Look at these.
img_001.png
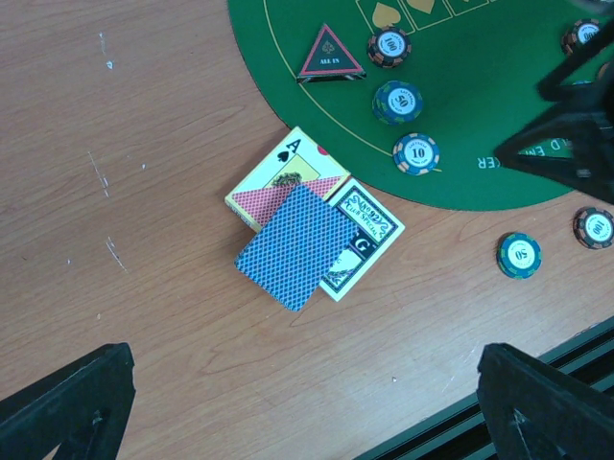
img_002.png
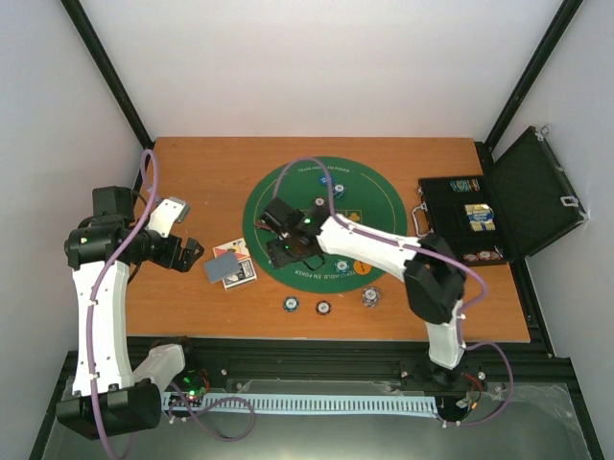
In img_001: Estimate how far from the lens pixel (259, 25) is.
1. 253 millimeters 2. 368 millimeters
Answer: 2.
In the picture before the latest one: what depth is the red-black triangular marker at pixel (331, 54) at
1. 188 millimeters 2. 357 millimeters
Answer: 2.
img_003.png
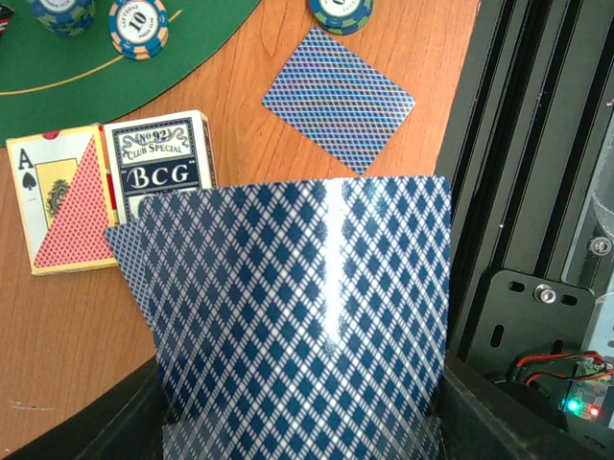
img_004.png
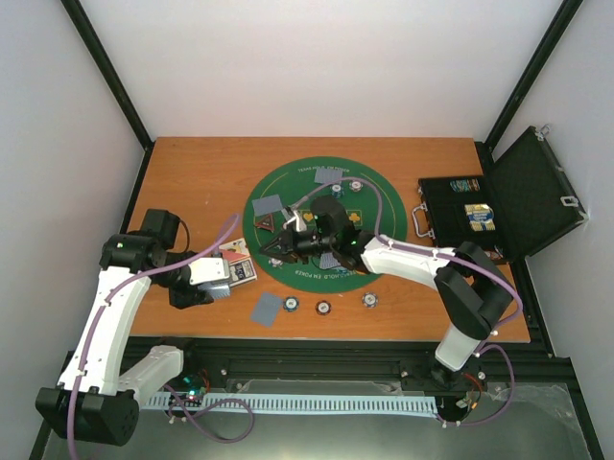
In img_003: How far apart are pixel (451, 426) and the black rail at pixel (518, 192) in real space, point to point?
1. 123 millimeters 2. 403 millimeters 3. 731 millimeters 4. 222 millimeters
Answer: 4.
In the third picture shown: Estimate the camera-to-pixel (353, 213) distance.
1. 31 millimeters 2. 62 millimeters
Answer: 2.
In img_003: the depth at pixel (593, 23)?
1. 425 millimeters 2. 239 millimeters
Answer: 2.
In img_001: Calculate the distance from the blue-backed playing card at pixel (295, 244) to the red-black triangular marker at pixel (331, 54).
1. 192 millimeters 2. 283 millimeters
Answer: 1.
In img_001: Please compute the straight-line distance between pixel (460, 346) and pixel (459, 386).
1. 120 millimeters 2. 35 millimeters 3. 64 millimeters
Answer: 2.
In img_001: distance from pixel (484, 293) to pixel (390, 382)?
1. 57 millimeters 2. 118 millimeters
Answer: 2.
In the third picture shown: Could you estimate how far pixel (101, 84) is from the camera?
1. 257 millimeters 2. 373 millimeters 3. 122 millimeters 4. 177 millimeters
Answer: 1.
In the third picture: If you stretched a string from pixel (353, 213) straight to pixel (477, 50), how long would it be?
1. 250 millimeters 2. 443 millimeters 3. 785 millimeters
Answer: 1.
